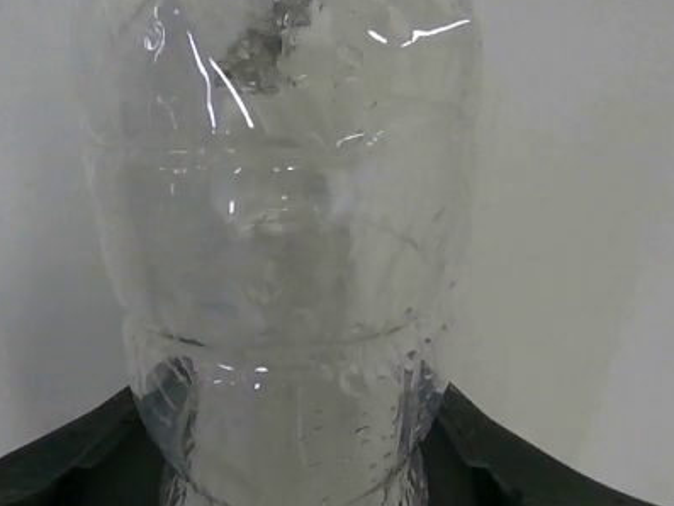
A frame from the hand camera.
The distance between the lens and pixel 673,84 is 20.3 cm.
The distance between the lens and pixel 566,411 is 23.1 cm.
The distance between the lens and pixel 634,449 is 24.4 cm.
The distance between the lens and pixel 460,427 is 10.0 cm.
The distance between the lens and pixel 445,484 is 9.1 cm.
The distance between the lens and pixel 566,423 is 23.2 cm.
